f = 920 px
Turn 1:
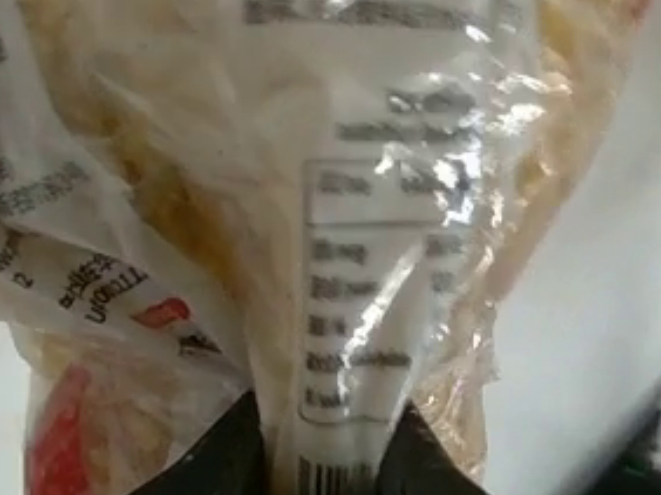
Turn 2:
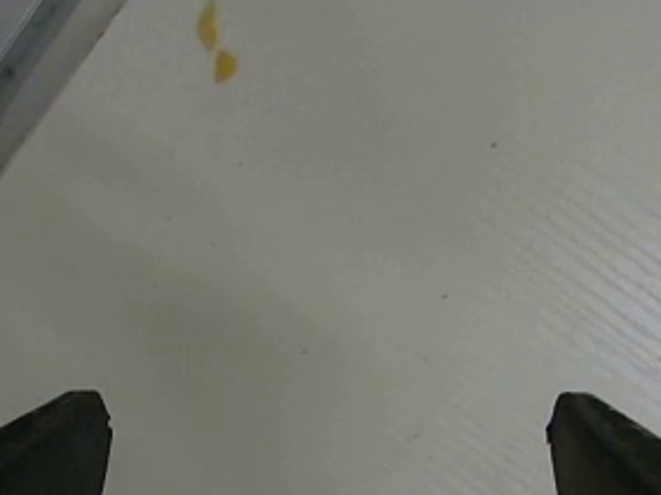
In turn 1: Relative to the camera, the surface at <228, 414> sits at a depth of 12.7 centimeters.
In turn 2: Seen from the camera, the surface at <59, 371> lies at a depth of 22.8 centimeters.
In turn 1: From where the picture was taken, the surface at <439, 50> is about 11.5 centimeters away.
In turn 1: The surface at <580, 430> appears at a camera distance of 65.9 centimeters.
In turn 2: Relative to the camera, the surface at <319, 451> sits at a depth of 22.8 centimeters.
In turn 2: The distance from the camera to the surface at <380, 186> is 22.9 centimeters.
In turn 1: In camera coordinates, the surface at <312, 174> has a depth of 11.0 centimeters.
